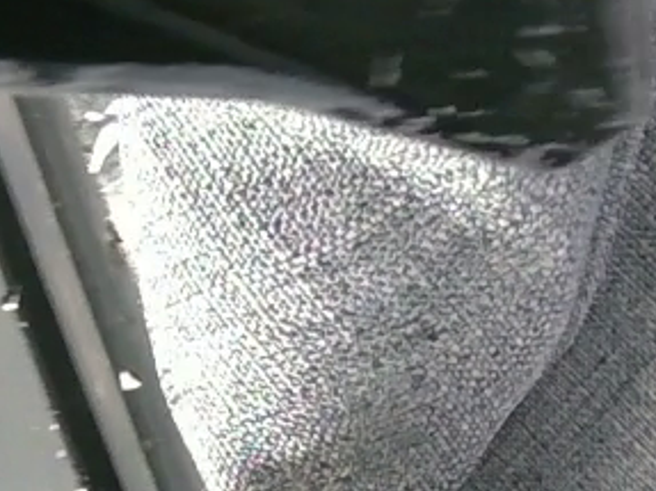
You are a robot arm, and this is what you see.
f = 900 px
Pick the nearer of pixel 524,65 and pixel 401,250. Pixel 524,65 is in front.
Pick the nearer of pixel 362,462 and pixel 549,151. Pixel 549,151 is in front.
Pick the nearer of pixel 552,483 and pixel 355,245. Pixel 355,245 is in front.
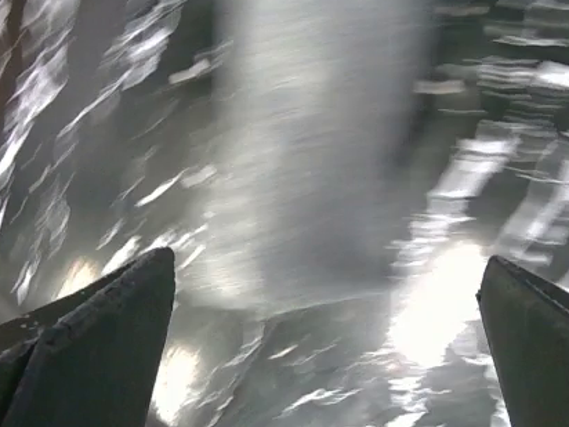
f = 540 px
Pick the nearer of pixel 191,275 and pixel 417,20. Pixel 417,20 is in front.
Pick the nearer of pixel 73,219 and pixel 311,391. Pixel 311,391 is in front.
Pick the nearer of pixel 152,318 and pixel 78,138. Pixel 152,318 is in front.
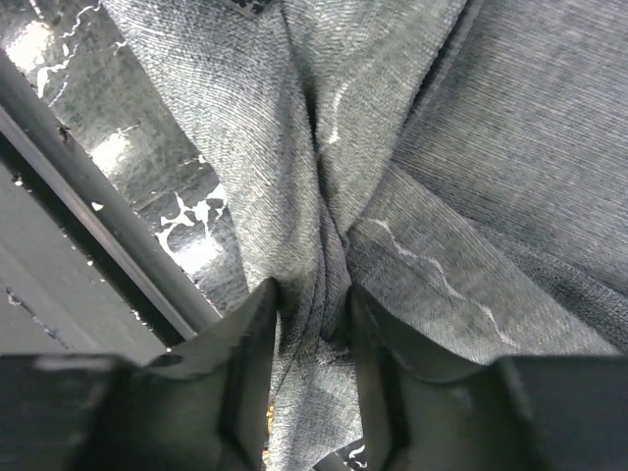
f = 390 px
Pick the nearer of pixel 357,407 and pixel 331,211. Pixel 331,211 is in front.
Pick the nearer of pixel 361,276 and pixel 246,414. Pixel 246,414 is in front.
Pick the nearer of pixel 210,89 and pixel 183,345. Pixel 183,345 is in front.
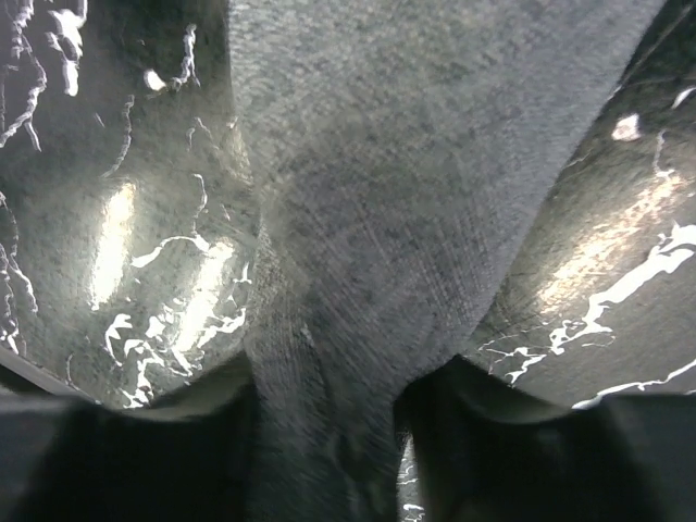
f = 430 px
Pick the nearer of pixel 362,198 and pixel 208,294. Pixel 362,198 is in front.
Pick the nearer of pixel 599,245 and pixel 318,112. Pixel 318,112 is in front.
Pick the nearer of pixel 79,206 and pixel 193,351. Pixel 79,206 is in front.
